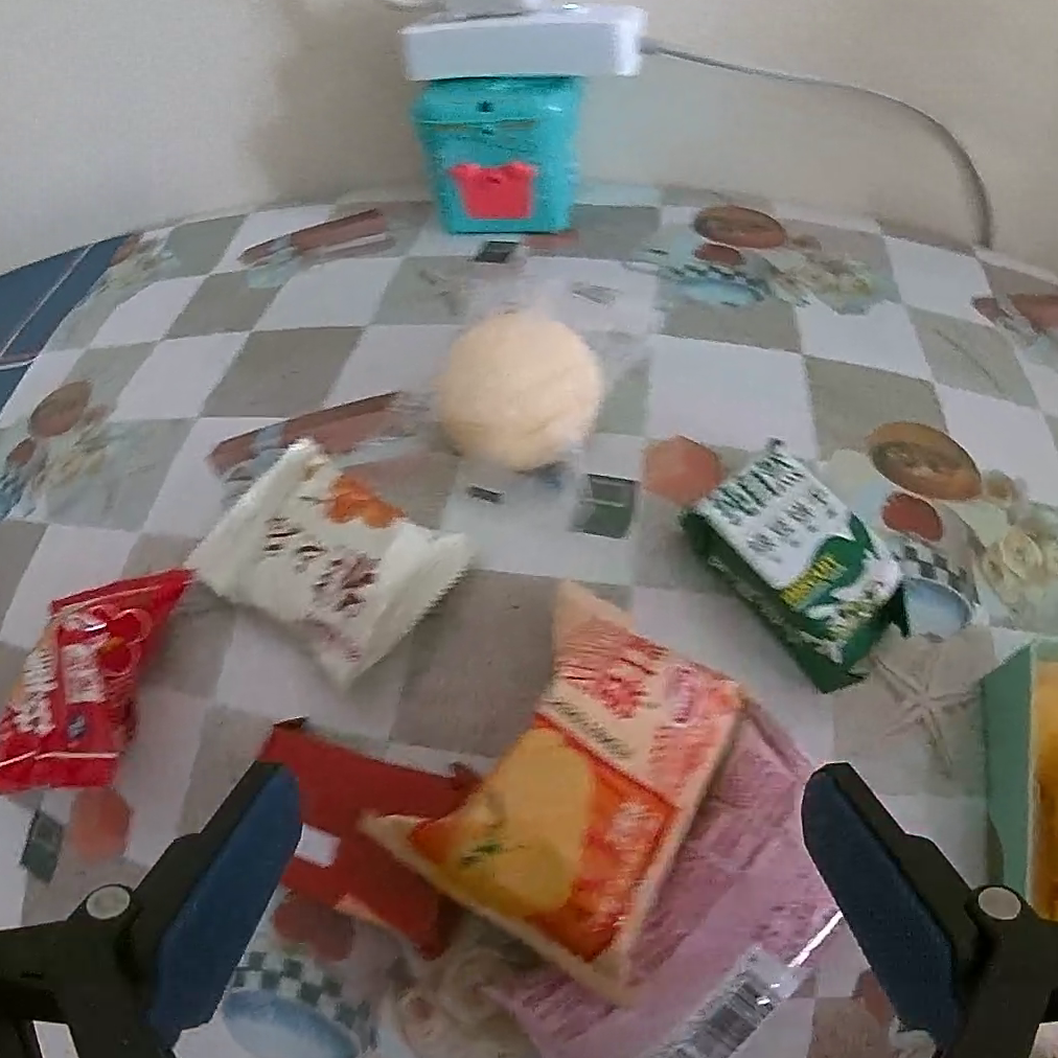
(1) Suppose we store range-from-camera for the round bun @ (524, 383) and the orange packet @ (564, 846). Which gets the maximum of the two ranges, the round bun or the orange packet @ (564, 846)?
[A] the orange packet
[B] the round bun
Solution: [B]
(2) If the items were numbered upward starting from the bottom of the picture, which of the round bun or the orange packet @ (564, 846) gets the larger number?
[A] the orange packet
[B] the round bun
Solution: [B]
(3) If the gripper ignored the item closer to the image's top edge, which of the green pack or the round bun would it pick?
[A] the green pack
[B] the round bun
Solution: [A]
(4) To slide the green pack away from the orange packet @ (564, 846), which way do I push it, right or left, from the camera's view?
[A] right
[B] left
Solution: [A]
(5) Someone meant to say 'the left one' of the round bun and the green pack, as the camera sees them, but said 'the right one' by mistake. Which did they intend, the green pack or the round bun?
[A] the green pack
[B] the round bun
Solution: [B]
